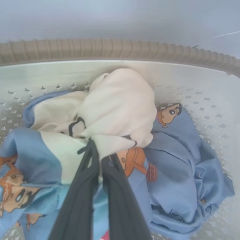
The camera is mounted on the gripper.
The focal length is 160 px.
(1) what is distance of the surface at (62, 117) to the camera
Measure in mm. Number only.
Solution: 120
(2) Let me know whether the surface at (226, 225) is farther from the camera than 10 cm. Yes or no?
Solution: yes
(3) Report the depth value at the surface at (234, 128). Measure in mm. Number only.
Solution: 166
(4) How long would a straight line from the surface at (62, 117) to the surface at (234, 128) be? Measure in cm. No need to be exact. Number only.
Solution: 16
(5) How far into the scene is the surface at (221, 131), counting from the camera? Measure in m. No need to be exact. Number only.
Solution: 0.18
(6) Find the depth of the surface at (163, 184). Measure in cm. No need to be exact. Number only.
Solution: 15
